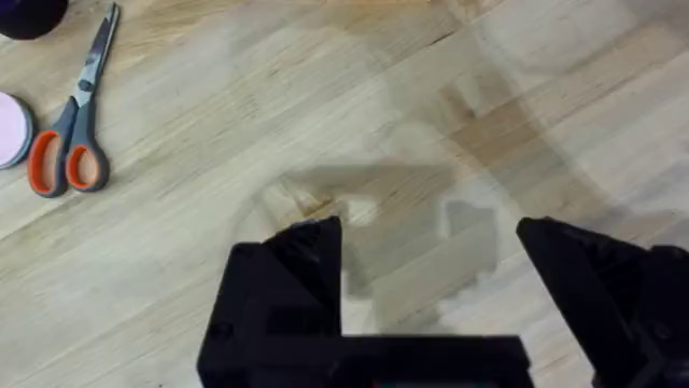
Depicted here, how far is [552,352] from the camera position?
39.0cm

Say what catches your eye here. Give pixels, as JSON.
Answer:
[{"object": "pink dish", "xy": [11, 128]}]

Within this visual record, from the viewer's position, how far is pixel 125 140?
40.8 cm

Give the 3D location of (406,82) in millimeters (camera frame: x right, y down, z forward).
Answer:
(67, -119, 403)

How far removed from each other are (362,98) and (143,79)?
0.229 m

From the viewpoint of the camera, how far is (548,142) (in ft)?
1.305

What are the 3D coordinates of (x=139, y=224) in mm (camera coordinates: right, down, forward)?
(-208, 28, 404)

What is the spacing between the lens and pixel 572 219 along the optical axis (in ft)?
1.294

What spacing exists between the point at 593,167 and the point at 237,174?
362 mm

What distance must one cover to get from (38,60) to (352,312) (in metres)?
0.421

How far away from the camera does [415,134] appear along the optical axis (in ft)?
1.316

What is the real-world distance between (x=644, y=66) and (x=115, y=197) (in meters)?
0.558

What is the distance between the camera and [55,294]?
0.404 metres

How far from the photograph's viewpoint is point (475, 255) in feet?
1.297

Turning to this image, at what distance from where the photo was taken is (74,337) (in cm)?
40.2
